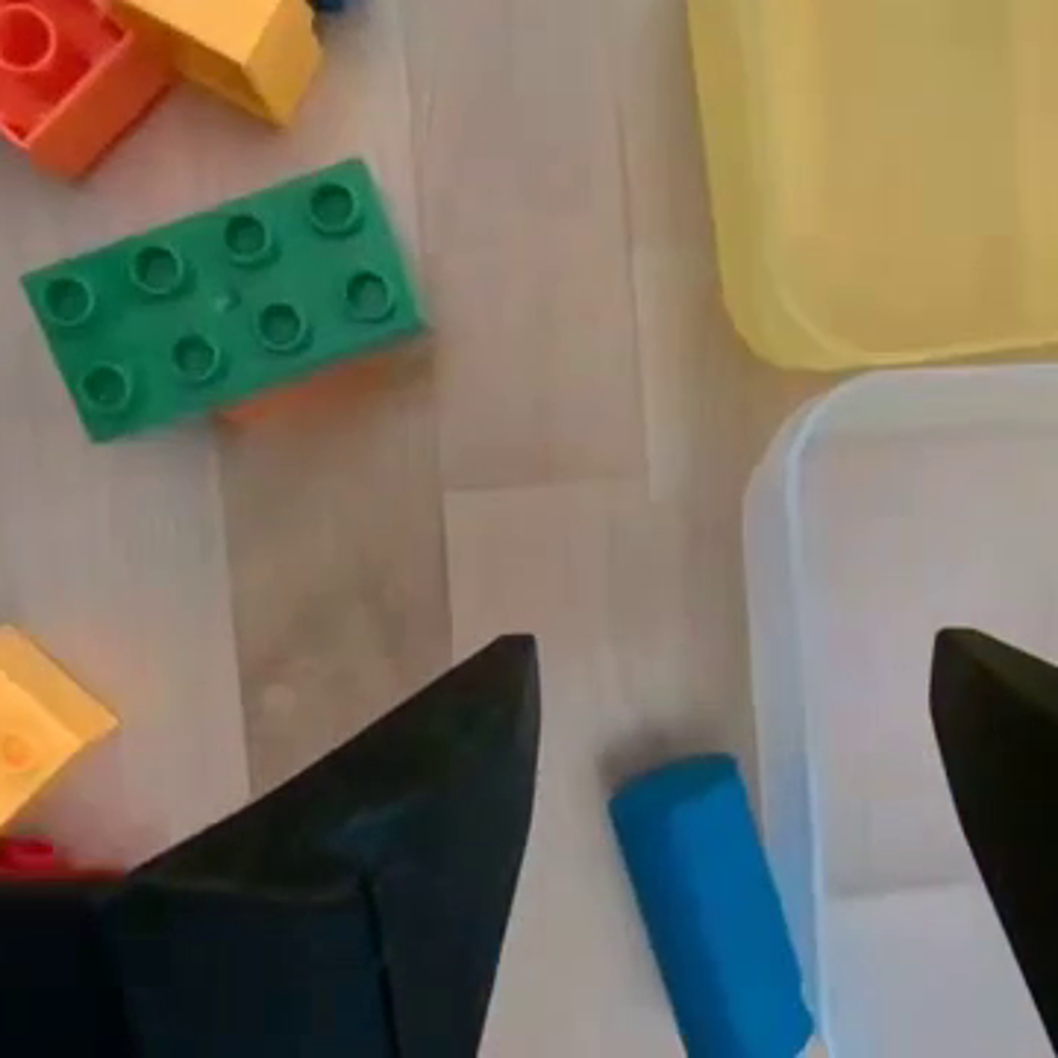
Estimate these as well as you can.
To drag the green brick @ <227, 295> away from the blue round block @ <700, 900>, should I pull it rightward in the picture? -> no
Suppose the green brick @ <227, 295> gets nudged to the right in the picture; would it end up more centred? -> yes
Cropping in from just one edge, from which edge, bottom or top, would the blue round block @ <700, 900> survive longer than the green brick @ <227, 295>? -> top
